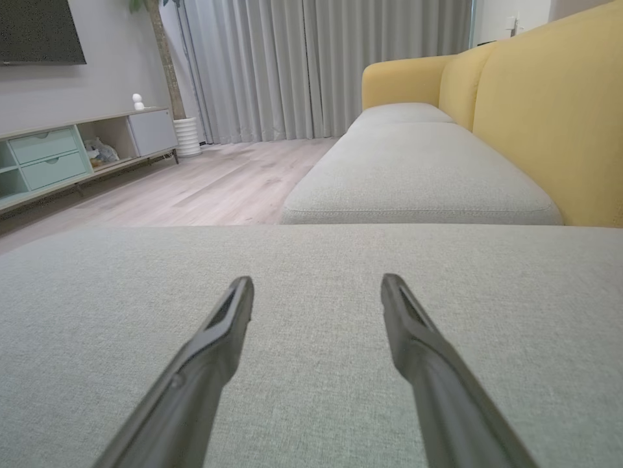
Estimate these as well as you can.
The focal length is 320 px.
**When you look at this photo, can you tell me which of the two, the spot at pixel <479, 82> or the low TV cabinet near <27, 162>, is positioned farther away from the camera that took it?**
The low TV cabinet near <27, 162>.

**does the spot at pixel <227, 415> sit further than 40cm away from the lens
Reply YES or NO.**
NO.

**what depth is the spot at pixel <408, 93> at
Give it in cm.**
255.9cm.

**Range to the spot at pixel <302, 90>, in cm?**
356.4cm.

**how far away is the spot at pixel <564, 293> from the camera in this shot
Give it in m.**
0.262m.

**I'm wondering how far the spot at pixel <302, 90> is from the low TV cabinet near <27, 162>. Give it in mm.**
2589mm.

